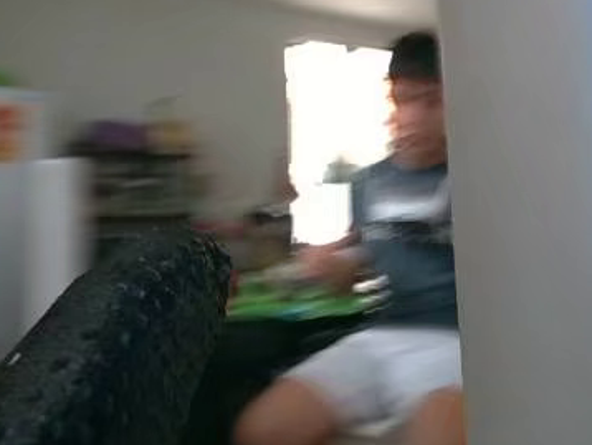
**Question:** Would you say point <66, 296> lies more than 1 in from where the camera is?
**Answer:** Yes.

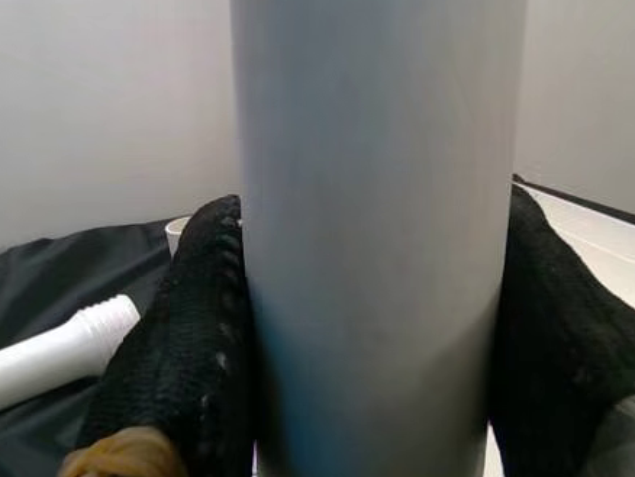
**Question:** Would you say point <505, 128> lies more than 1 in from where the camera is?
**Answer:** Yes.

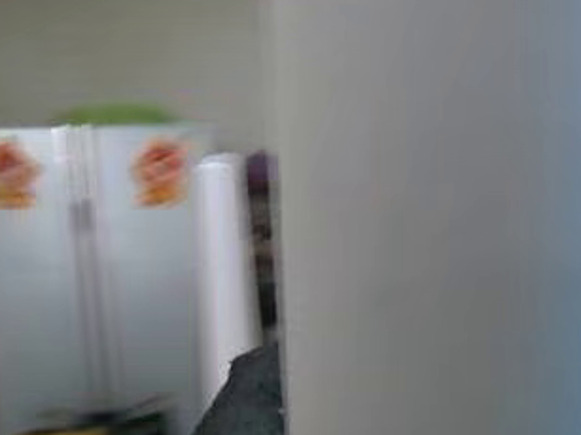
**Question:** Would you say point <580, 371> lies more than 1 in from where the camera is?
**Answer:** Yes.

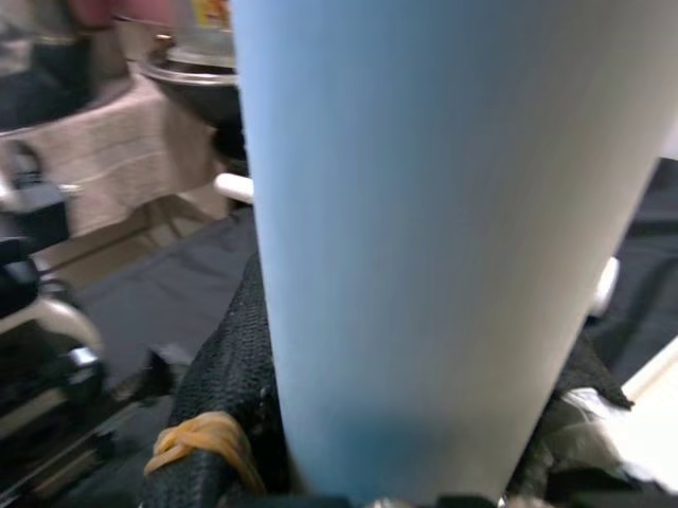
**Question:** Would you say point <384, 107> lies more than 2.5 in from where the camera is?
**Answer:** No.

